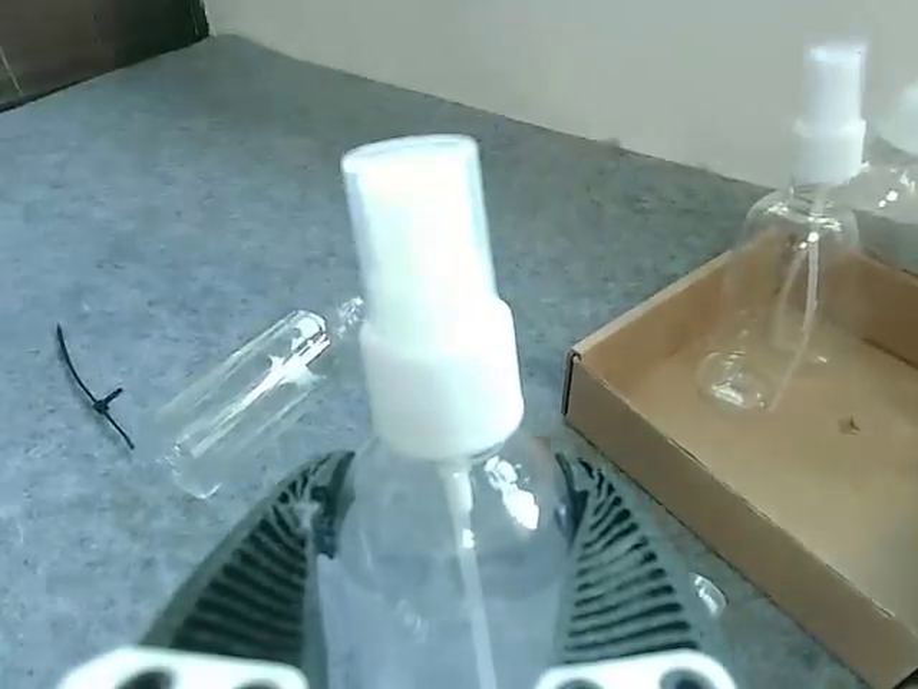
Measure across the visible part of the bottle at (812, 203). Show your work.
Real size ≈ 14.9 cm
Edges: (758, 407), (855, 45)
Size in the image = √((855 - 758)² + (407 - 45)²) = 375 px
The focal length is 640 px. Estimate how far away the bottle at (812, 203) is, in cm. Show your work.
Depth = focal length × real size / size in the image = 640 × 14.9 / 375 = 25.4 cm
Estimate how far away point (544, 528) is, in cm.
10.9
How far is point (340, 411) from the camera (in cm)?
29.3
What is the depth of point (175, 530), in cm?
25.1
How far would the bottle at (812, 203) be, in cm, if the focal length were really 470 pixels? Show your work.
Depth = focal length × real size / size in the image = 470 × 14.9 / 375 = 18.7 cm
